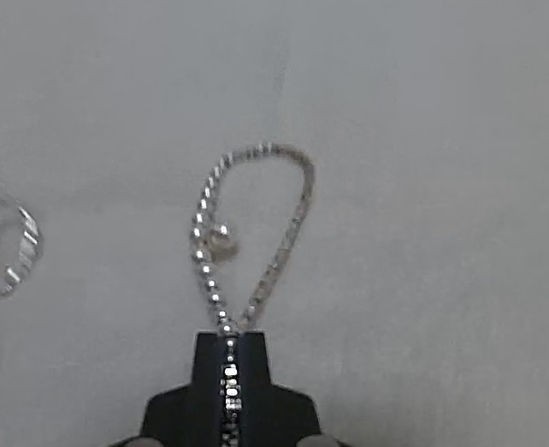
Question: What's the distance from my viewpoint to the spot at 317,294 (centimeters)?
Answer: It's about 13.5 cm away.

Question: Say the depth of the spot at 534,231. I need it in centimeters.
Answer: It's roughly 13.1 cm from the lens.

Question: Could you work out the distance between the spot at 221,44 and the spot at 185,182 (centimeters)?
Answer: About 7.1 cm, straight-line.

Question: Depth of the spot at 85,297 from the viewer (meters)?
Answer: About 0.150 m.

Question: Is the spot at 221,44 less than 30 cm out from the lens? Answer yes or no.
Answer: yes

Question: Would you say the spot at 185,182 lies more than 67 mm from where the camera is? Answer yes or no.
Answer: yes

